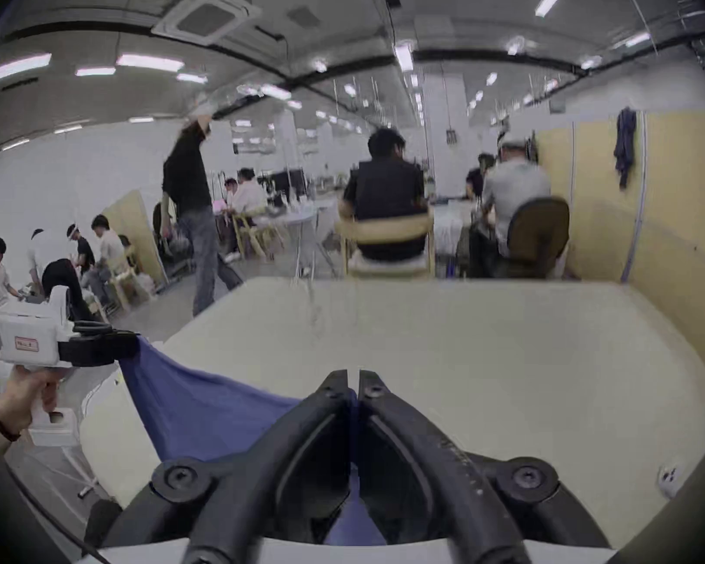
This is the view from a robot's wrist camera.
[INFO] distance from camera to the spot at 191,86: 193 inches
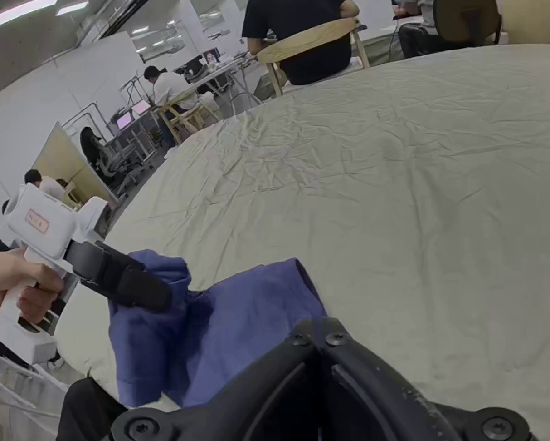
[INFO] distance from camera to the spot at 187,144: 46 inches
